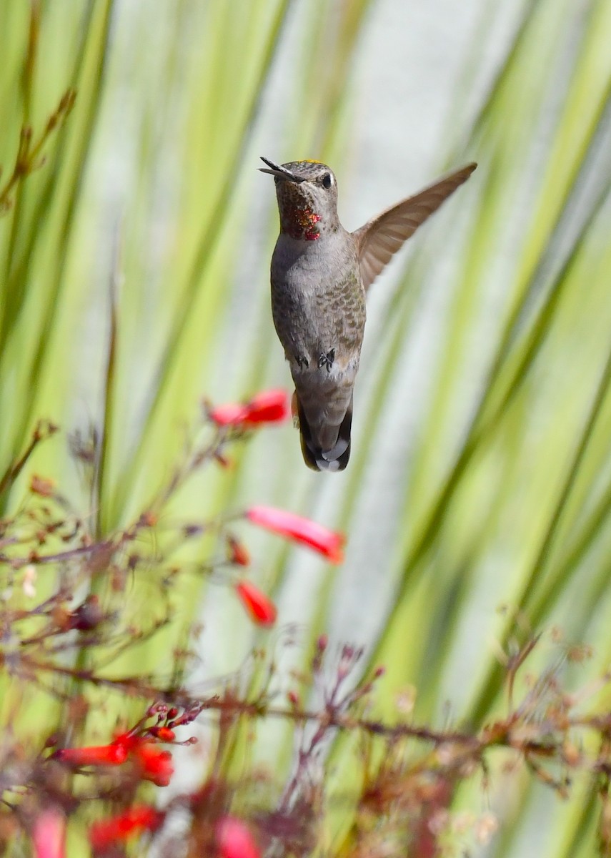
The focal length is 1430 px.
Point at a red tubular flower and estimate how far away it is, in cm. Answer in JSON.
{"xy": [299, 530], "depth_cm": 36.0}
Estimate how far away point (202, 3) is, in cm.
48.5
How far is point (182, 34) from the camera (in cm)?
48.7
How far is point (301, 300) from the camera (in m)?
0.346
